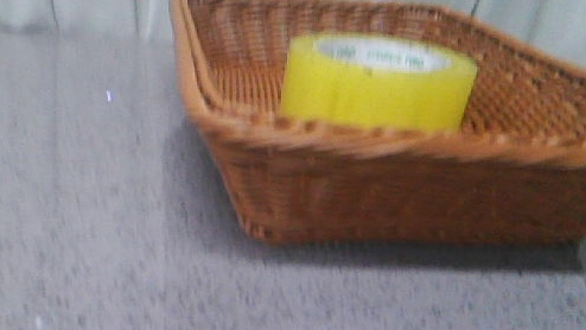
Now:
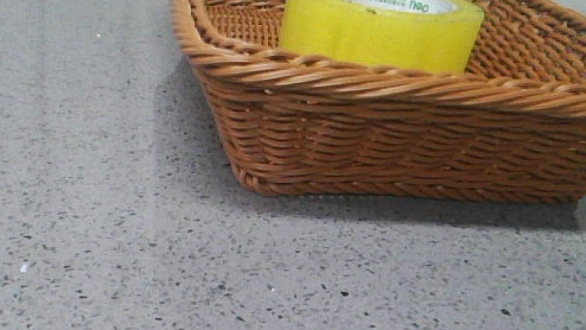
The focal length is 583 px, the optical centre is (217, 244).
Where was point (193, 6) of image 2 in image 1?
[198, 72]
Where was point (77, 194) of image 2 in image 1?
[90, 248]
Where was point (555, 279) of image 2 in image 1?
[559, 322]
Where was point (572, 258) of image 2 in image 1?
[575, 300]
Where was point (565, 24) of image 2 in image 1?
[557, 74]
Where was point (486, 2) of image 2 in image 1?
[481, 55]
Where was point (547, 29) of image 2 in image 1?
[540, 79]
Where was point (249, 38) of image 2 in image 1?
[253, 98]
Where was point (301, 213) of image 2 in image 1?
[306, 261]
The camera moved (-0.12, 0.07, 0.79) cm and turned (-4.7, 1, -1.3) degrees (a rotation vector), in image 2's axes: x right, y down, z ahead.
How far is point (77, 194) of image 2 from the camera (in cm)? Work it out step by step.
Match in image 1: (90, 248)
Lens distortion: small
Without the rotation = (90, 248) rotated by (4.7, -1, 1.3) degrees = (79, 197)
Shift in y = 197 − 194 = 3 px, too small to triangulate
Estimated depth ≈ 24.6 cm
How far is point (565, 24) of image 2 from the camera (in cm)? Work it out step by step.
Match in image 1: (557, 74)
Lens distortion: small
Without the rotation = (557, 74) rotated by (4.7, -1, 1.3) degrees = (557, 31)
Shift in x = 557 − 565 = -8 px, too small to triangulate
Estimated depth ≈ 34.5 cm
